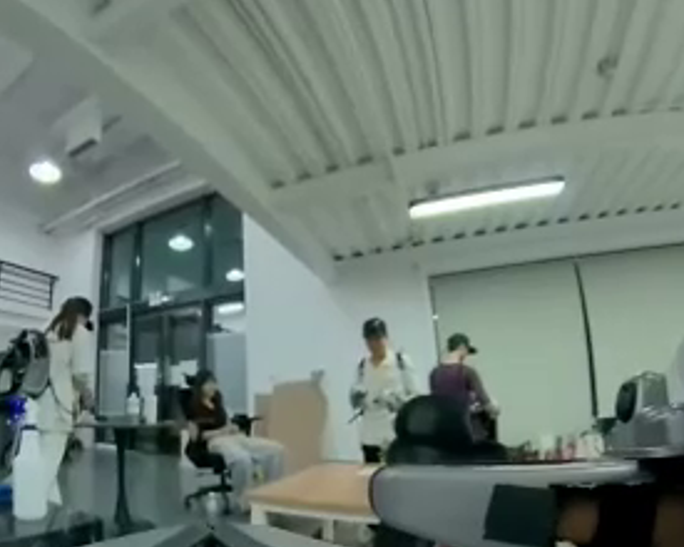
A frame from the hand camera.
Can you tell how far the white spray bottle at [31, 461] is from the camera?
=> 57.8 cm or so.
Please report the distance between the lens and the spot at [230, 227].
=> It's 611.8 cm away.
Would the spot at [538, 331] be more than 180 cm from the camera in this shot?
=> yes
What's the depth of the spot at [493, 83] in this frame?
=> 234.5 cm.
